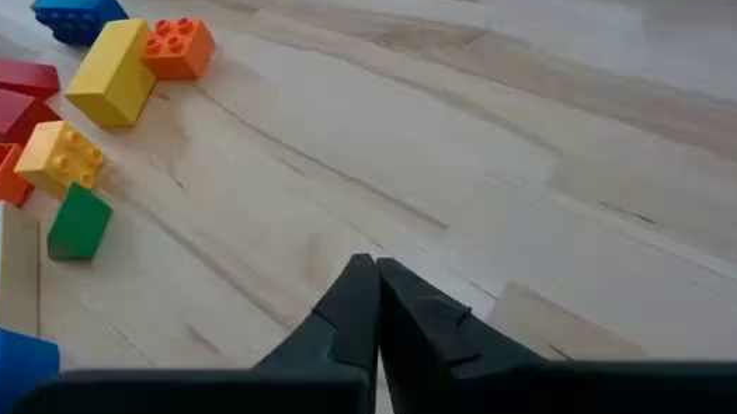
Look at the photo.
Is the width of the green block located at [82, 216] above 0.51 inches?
Yes

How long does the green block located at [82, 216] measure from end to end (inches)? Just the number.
1.4

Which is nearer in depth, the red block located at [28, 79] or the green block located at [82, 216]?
green block

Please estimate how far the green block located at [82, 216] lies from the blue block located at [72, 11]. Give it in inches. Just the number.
6.4

